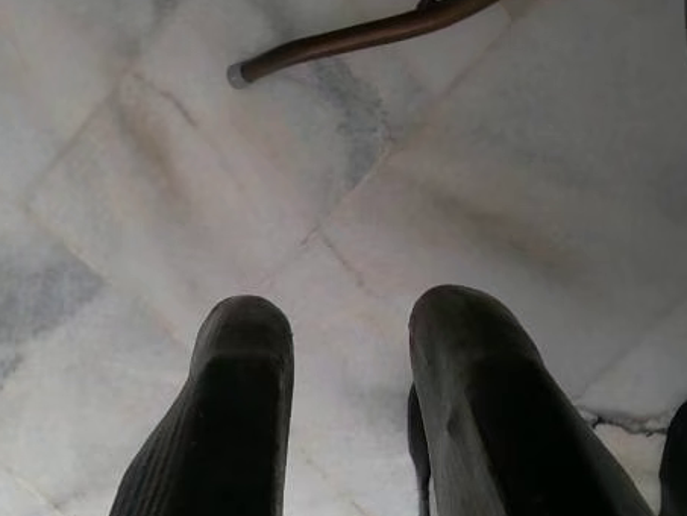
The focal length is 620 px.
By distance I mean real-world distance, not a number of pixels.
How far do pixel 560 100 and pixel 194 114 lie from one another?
0.380 metres

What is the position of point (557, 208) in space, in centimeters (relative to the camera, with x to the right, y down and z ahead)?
(21.7, -4.9, 64.4)

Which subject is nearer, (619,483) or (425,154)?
(619,483)

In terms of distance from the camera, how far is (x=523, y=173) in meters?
0.647

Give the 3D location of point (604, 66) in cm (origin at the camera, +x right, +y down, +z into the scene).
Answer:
(26.3, -19.3, 64.8)

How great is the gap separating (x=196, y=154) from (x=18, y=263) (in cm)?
23.3

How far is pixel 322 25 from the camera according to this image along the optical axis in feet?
2.178

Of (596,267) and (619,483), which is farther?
(596,267)

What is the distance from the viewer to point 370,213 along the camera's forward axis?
65.3 centimetres

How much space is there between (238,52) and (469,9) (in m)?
0.272

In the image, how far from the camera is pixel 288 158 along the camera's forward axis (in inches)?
25.98

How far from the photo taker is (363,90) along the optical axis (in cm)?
66.0

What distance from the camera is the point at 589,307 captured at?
2.088ft

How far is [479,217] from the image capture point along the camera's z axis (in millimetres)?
647

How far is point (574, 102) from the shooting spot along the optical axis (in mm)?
648

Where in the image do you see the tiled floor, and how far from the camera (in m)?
(3, 207), 0.671 m

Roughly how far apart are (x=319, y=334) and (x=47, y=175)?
13.66 inches
